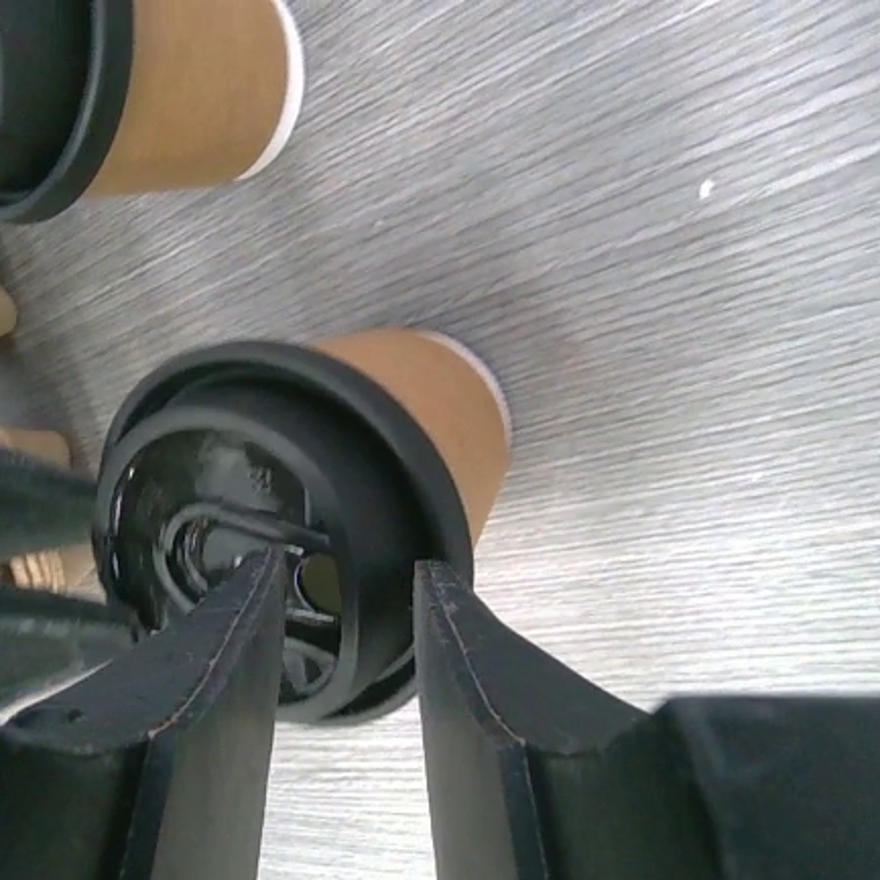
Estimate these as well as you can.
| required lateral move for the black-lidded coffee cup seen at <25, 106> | left |
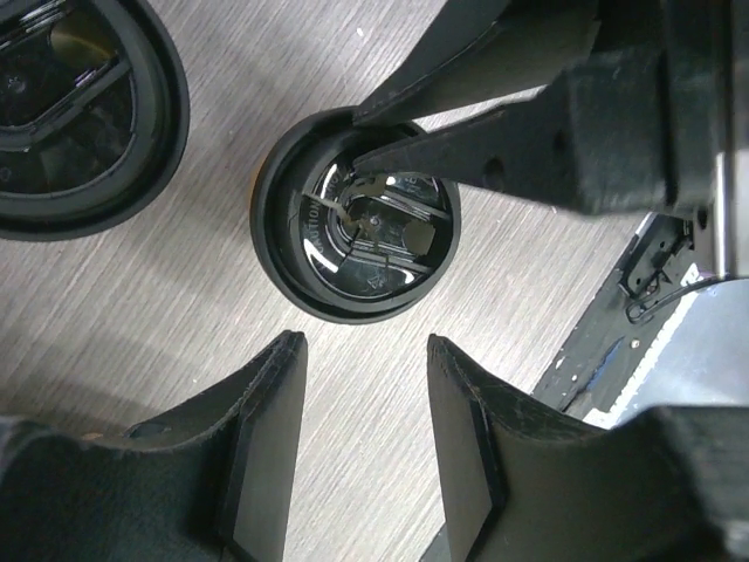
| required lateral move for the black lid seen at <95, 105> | left |
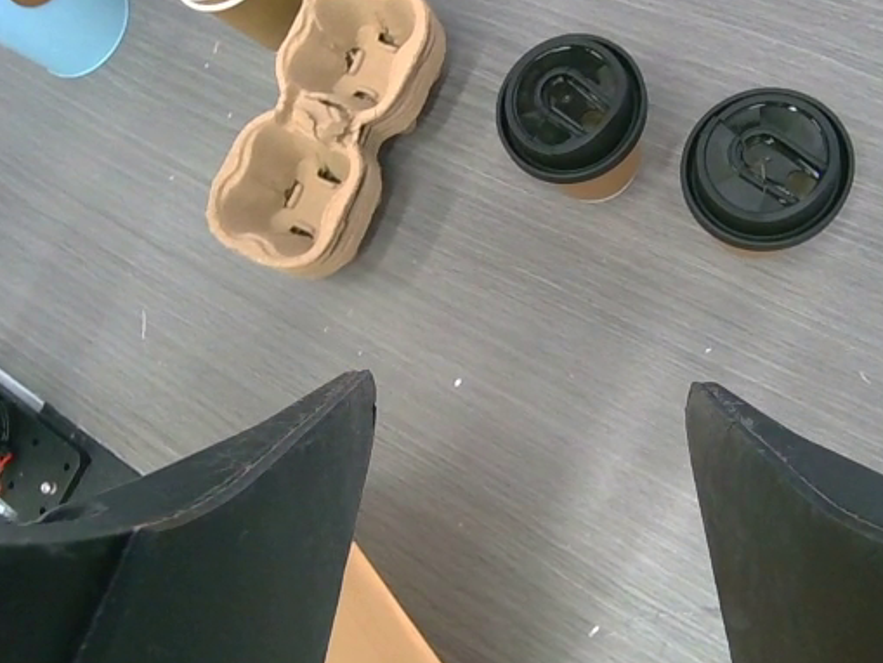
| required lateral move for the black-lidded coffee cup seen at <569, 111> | right |
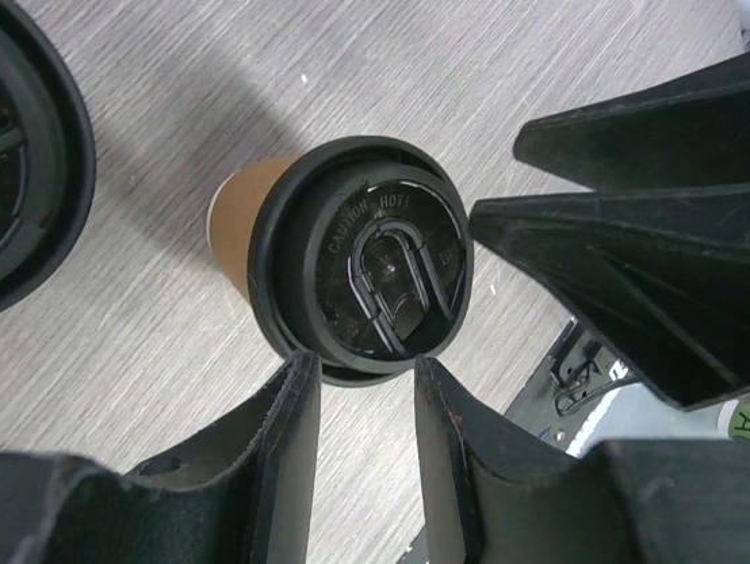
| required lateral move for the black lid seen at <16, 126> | left |
